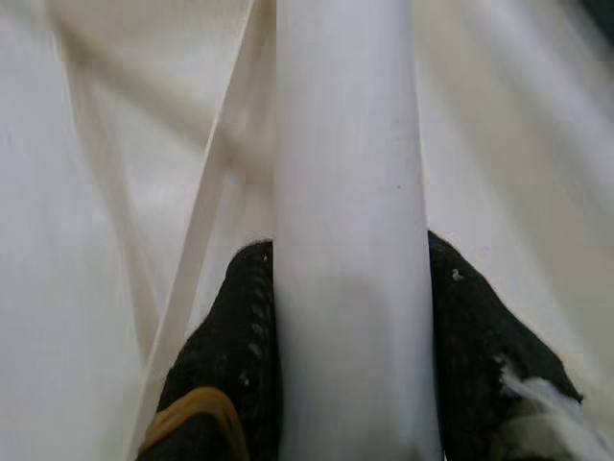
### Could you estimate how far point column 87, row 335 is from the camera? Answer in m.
Estimated at 0.141 m.

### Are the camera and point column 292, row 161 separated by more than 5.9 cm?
Yes

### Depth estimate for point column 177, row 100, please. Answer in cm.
Estimated at 16.5 cm.

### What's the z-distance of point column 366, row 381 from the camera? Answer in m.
I'd estimate 0.062 m.

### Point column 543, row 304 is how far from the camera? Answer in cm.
Estimated at 15.6 cm.

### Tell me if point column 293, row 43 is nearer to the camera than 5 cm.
No

